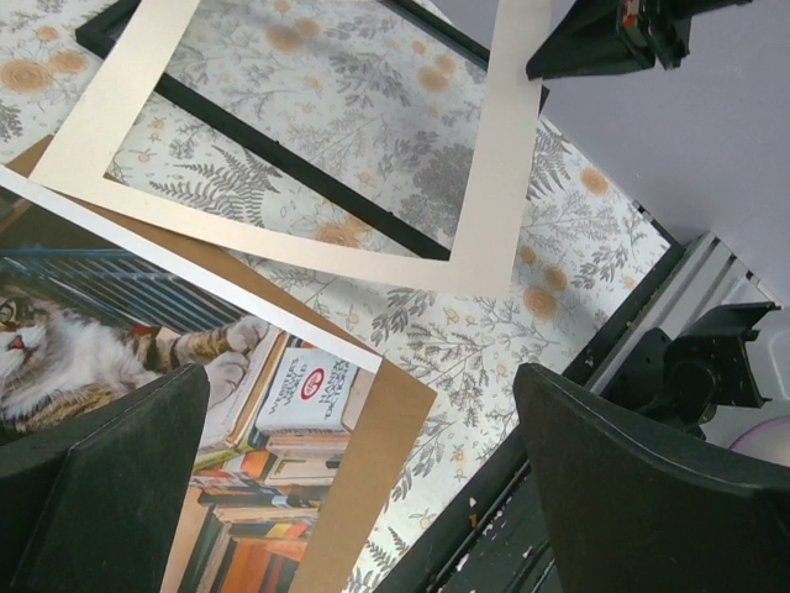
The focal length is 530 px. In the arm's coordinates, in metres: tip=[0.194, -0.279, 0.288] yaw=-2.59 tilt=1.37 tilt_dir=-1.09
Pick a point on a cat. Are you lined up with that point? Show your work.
Cat: at (14, 361)
Going straight down, the gripper lands at: (242, 497)
Offset right in the picture ≈ -0.167 m
Offset up in the picture ≈ 0.082 m
Picture right, in the arm's axes = (cos(yaw), sin(yaw)) = (cos(-2.59), sin(-2.59)) = (-0.852, -0.524)
Picture up, in the arm's axes = (-sin(yaw), cos(yaw)) = (0.524, -0.852)
Move = offset right × picture right + offset up × picture up = -0.167 × (-0.852, -0.524) + 0.082 × (0.524, -0.852) = (0.185, 0.018) m
Target = tip + move = (0.194, -0.279) + (0.185, 0.018) = (0.379, -0.261) m
Length of the move = √(0.185² + 0.018²) = 0.186 m
Lined up (within 0.02 m)? 0.186 ≥ 0.02, so no
